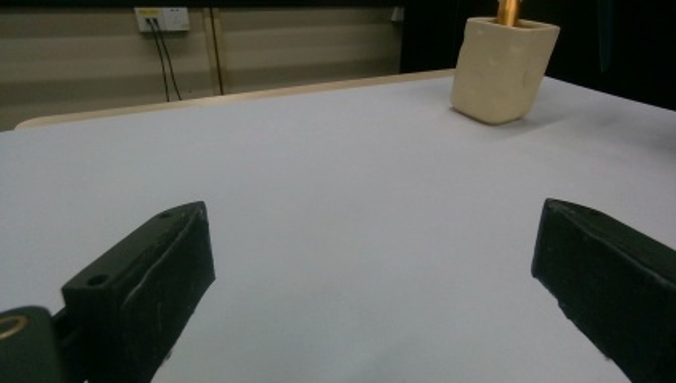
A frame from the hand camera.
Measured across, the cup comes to 10 cm.
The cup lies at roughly 37 cm from the camera.
